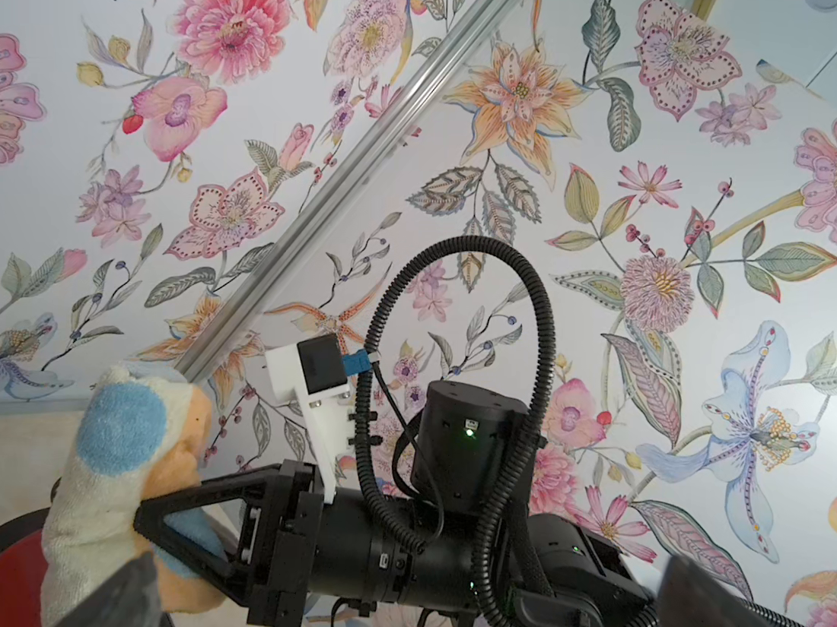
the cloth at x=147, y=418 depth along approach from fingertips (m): 0.149
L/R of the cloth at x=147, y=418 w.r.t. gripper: left
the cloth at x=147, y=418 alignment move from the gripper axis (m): 0.137 left; 0.084 down
